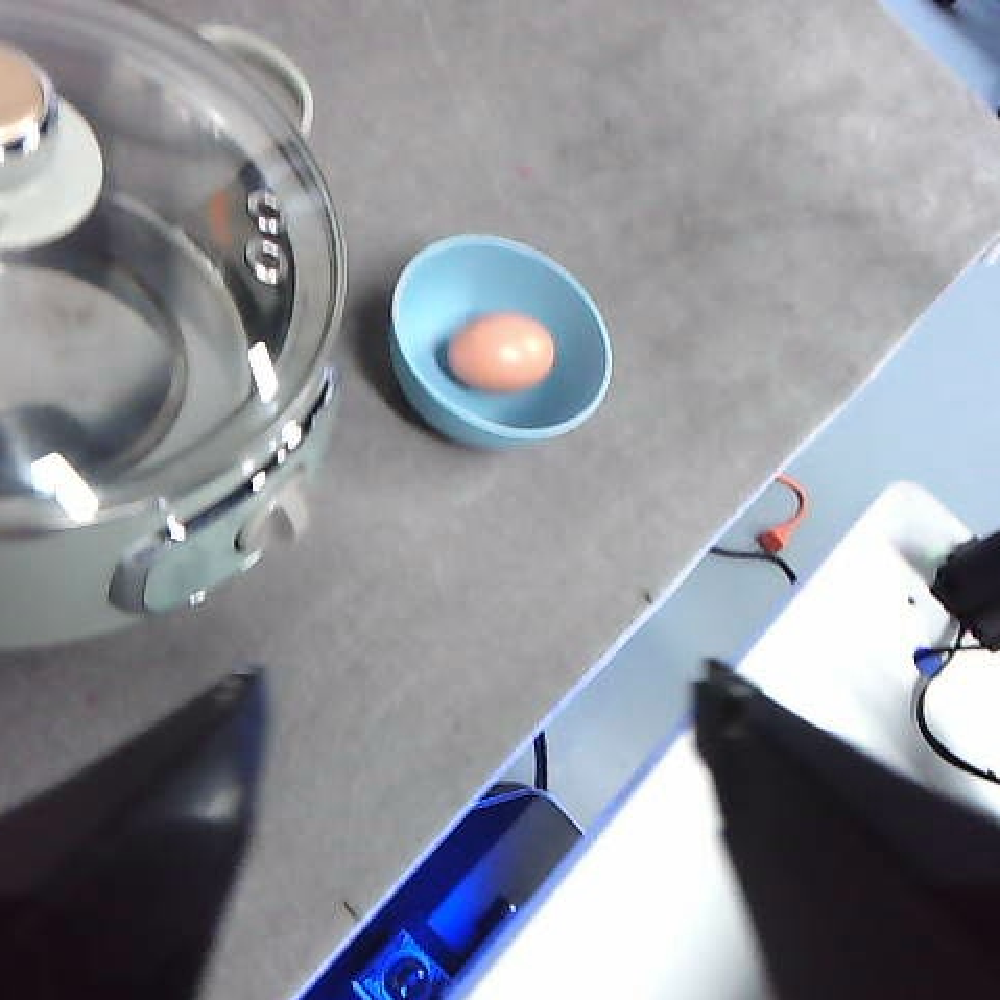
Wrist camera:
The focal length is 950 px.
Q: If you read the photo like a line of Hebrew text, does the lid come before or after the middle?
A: after
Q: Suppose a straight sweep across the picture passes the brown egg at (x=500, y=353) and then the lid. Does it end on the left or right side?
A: left
